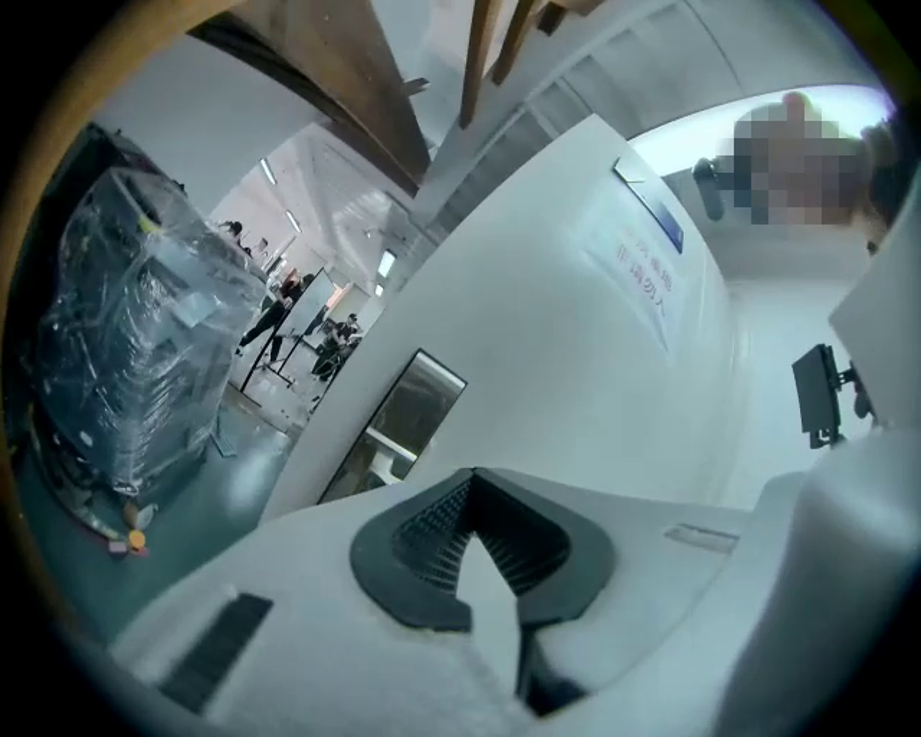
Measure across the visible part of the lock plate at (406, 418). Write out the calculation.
Real size: about 6.6 cm
Edge pixels: (369, 423), (418, 456)
Apparent size = sqrt((418 - 369)^2 + (456 - 423)^2) = 59 px
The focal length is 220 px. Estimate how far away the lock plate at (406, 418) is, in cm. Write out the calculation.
Distance from the camera = focal length * real size / apparent size = 220 * 6.6 / 59 = 24.6 cm
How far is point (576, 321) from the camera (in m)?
0.291
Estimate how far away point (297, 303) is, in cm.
201.7
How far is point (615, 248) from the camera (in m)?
0.316
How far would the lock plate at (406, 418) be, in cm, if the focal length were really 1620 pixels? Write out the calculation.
Distance from the camera = focal length * real size / apparent size = 1620 * 6.6 / 59 = 181.2 cm
